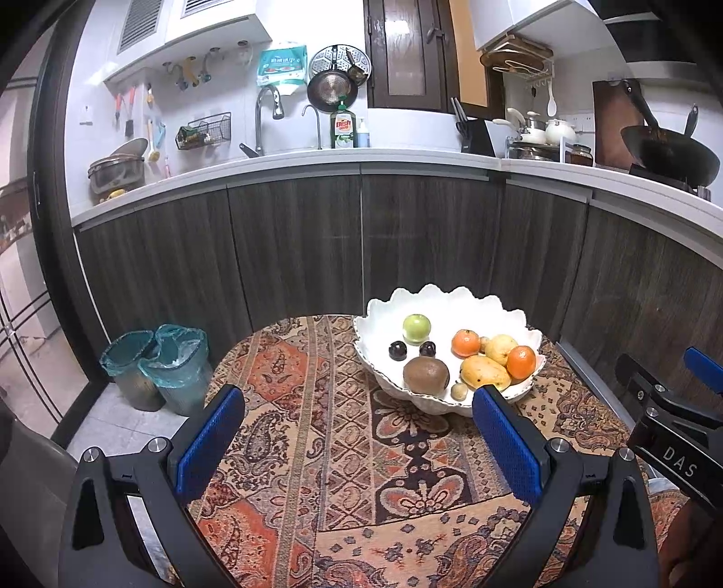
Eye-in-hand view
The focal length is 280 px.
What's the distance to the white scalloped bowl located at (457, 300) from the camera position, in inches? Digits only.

19.3

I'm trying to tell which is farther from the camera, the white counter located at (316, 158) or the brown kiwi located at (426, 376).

white counter

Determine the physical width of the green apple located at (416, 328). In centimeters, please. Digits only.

4.6

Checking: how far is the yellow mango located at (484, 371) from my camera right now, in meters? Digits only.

0.338

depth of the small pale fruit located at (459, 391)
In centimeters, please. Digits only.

33.8

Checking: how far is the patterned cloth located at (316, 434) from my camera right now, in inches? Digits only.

12.0

